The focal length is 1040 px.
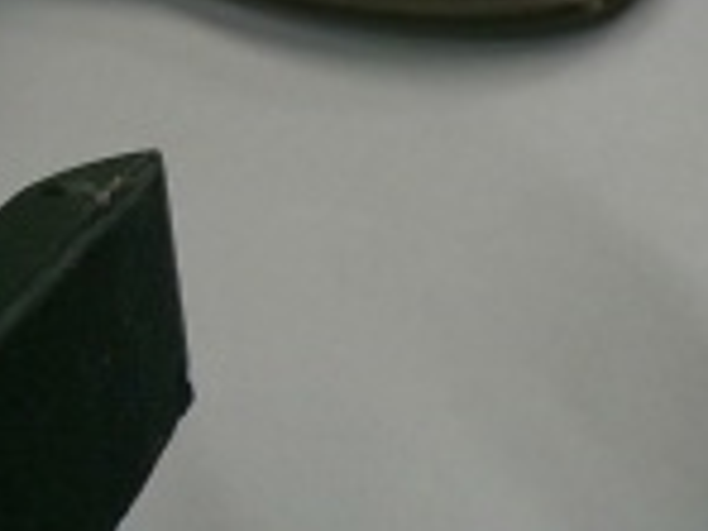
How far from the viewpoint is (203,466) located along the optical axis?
169 millimetres

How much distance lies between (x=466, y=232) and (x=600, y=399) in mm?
39

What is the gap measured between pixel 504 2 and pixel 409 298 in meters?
0.06

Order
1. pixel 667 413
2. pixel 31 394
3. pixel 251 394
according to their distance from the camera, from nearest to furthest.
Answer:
pixel 31 394, pixel 667 413, pixel 251 394

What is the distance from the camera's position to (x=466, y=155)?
7.12 inches

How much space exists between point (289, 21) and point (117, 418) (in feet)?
0.45

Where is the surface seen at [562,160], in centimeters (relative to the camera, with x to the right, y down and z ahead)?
(3.6, -1.8, 17.2)

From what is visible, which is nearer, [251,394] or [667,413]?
[667,413]

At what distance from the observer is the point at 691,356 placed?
0.15m

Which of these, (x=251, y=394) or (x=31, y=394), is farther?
(x=251, y=394)

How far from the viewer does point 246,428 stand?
0.17m

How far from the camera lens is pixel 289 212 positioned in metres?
0.19

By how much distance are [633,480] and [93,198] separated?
0.08m

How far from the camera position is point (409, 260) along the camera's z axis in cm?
17.4

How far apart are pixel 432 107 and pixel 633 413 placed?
0.234 feet

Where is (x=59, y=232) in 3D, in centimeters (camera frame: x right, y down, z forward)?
(-2.4, -0.3, 9.0)

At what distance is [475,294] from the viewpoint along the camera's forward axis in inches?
6.53

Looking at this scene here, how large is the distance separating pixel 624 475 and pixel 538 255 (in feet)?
0.13

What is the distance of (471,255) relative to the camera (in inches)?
6.68

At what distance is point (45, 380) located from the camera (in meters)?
0.08

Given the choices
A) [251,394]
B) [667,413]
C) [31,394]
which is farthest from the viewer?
[251,394]

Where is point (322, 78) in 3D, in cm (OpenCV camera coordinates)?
(-0.5, -3.6, 20.4)
